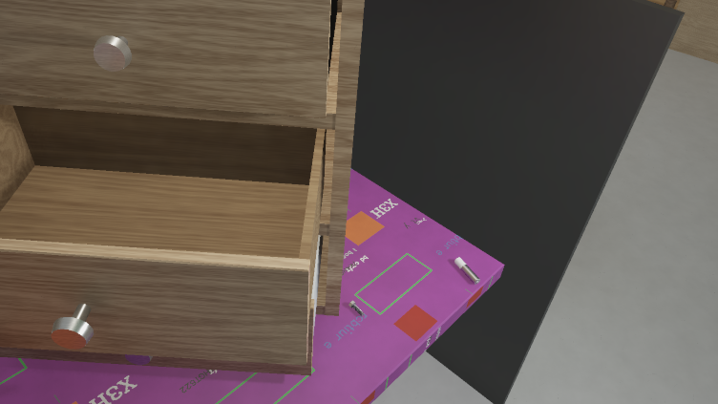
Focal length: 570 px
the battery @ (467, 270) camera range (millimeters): 762
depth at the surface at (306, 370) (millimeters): 607
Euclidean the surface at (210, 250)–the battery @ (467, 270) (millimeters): 361
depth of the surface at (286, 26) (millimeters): 447
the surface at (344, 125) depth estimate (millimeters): 519
